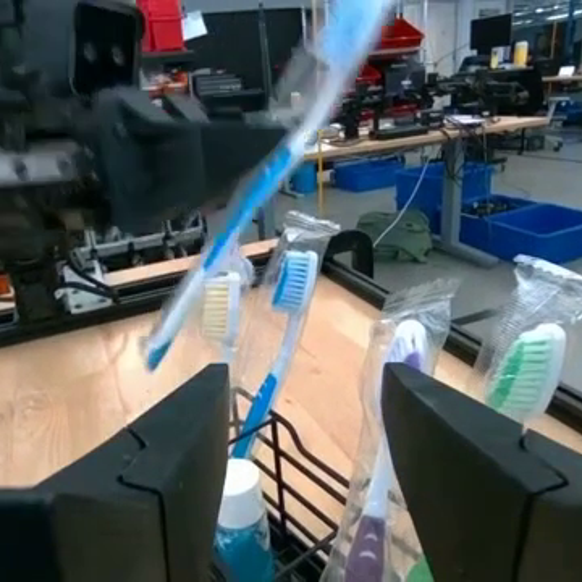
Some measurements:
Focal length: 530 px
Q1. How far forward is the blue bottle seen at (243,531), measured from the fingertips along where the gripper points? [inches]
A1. approx. 3.1 in

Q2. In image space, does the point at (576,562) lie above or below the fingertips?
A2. below

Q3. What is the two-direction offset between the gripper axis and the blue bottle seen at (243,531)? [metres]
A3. left: 0.016 m / down: 0.120 m

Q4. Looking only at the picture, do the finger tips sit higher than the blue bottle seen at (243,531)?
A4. yes

